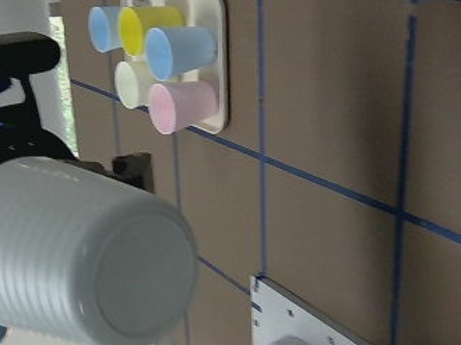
The longest side of the cup located at (x=176, y=104) is approximately 10.2 centimeters.
To fit around the cup located at (x=176, y=104), the fingers should spread 6.6 centimeters.
